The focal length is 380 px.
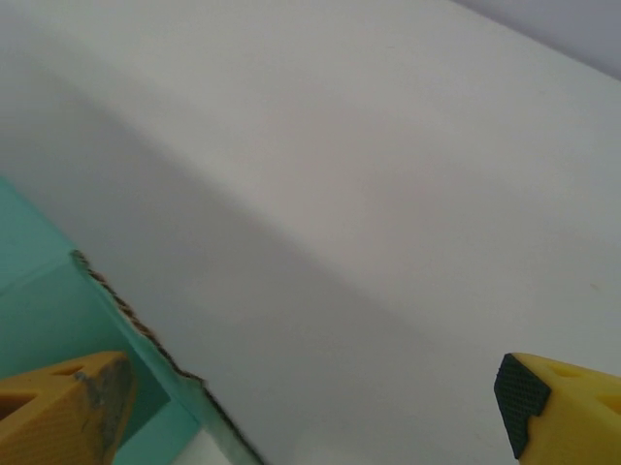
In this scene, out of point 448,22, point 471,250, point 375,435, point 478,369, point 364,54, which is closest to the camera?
point 375,435

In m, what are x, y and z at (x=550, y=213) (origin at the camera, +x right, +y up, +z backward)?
(0.172, 0.013, -0.271)

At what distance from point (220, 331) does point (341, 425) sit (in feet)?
0.252

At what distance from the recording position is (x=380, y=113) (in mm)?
289

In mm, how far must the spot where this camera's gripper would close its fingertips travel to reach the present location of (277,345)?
110

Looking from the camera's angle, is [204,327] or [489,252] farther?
[489,252]

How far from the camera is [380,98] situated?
0.296m

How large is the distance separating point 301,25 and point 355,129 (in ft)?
0.385

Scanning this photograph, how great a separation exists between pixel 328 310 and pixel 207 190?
104 mm

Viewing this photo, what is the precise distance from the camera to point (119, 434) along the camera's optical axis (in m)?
0.091

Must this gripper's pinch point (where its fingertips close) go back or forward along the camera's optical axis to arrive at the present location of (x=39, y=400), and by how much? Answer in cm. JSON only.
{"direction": "back", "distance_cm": 2.5}

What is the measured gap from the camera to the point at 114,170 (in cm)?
23.1

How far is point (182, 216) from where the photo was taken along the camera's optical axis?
0.224 m

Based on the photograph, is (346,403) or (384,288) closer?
(346,403)

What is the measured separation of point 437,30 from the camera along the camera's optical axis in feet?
1.145

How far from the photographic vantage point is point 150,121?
0.824 feet

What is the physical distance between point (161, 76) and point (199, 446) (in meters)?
0.240

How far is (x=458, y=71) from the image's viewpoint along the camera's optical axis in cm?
32.7

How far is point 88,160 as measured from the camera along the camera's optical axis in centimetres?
23.1

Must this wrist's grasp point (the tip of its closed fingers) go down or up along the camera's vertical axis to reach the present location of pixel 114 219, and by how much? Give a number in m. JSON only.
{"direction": "up", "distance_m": 0.043}

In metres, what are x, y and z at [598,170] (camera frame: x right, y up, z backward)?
(0.228, 0.049, -0.299)

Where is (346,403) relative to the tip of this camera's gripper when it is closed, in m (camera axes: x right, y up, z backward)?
(0.016, -0.052, -0.098)

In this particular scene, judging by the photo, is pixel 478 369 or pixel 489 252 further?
pixel 489 252

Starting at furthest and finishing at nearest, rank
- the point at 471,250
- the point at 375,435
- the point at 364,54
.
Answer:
1. the point at 364,54
2. the point at 471,250
3. the point at 375,435

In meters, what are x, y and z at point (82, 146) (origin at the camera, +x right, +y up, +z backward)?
(-0.143, 0.053, -0.235)

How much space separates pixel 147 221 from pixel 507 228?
0.764 feet

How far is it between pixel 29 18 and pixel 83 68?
64 millimetres
